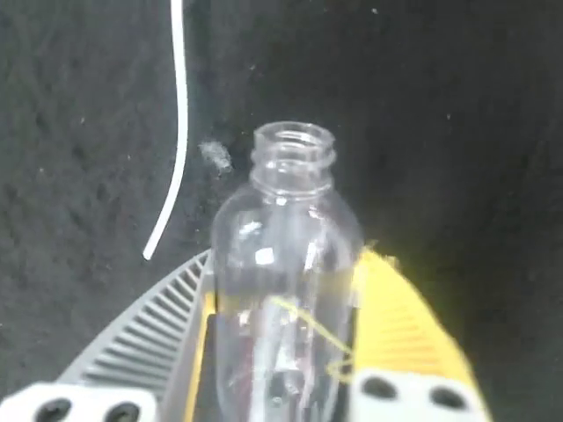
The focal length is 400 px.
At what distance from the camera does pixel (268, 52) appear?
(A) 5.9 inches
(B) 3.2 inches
(A)
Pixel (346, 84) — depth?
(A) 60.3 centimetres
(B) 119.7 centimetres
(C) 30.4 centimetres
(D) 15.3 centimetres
(D)
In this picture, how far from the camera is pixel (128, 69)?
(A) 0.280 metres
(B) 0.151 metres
(B)
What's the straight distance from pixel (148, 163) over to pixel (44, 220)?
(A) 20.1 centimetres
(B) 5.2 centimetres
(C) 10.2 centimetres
(B)
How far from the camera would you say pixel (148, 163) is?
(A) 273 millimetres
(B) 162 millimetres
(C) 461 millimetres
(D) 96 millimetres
(B)
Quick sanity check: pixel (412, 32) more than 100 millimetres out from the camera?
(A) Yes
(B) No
(A)
